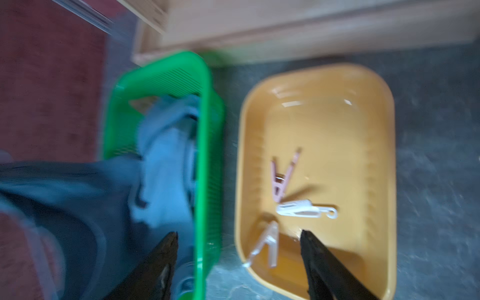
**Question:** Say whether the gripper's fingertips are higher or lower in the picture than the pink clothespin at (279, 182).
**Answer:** lower

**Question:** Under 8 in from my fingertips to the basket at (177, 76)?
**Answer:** no

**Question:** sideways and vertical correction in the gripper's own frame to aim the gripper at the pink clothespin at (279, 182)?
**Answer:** 2.4 in right, 2.8 in down

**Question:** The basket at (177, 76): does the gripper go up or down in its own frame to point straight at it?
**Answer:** up

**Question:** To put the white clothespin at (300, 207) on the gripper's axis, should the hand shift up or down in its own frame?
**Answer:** down

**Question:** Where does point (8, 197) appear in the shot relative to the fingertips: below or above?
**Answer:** above

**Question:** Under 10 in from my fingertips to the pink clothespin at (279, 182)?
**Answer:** yes

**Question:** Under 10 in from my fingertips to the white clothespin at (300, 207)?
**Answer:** yes

